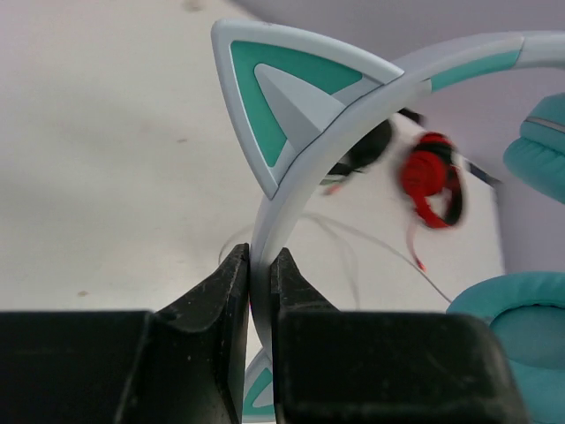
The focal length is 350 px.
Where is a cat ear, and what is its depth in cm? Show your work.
Pixel: (289, 79)
Opposite edges: (227, 20), (327, 125)
Apparent span = √((327 - 227)² + (125 - 20)²) = 145 px
True span ≈ 4.1 cm
Distance from the camera = focal length · true span / apparent span = 350 · 4.1 / 145 = 9.9 cm
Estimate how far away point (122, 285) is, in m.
0.363
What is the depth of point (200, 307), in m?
0.083
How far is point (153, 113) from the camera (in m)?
0.434
